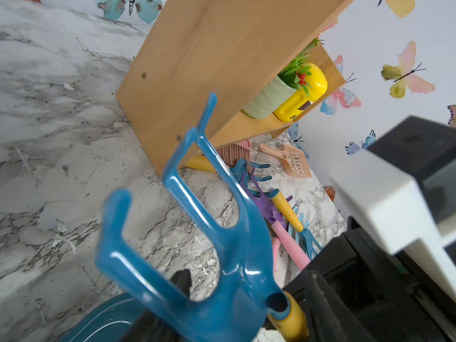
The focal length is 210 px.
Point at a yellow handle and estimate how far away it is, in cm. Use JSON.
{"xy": [280, 202], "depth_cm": 42.4}
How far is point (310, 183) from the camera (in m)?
0.632
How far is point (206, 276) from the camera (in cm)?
28.9
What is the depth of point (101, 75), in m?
0.322
